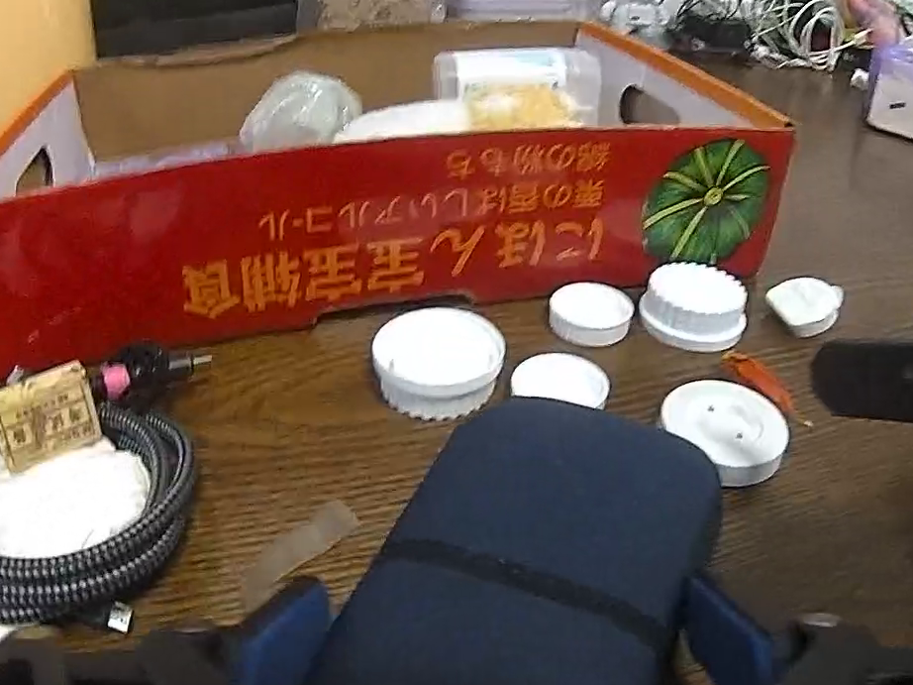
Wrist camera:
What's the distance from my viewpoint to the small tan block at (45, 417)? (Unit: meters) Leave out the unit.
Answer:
0.175
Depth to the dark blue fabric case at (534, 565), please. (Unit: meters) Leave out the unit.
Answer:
0.145
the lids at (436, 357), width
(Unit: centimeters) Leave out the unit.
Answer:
4.0
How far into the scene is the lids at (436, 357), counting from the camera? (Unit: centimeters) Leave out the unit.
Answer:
22.5
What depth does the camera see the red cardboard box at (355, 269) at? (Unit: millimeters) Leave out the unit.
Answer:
249
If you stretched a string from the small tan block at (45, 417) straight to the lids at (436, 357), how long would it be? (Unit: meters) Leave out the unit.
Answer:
0.118
